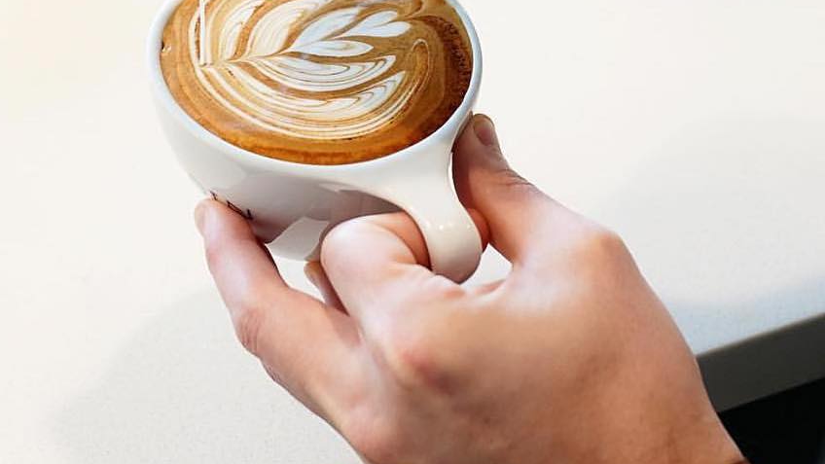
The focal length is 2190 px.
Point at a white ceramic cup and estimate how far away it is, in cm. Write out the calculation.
Position in the image: (327, 187)
Opposite edges: (154, 91), (479, 233)
Apparent size = sqrt((479 - 154)**2 + (233 - 91)**2) = 355 px
Actual size ~ 10.0 cm
Depth = focal length * actual size / apparent size = 2190 * 10.0 / 355 = 61.7 cm
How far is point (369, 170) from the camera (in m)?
0.610
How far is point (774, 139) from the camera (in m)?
0.758
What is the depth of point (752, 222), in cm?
72.6
